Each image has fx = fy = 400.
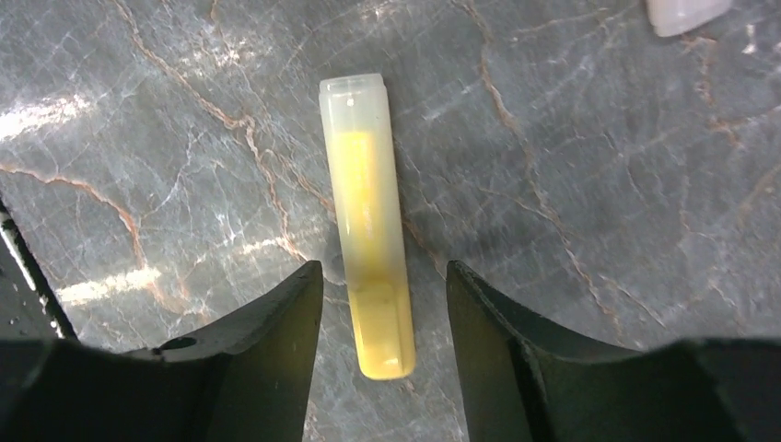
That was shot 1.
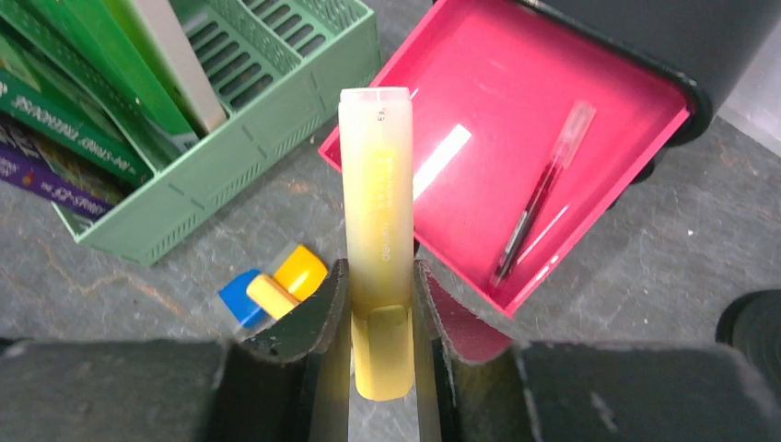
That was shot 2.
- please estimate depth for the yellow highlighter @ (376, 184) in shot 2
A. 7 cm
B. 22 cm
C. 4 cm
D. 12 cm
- D.
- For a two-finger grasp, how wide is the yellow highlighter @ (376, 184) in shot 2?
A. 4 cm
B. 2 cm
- B.
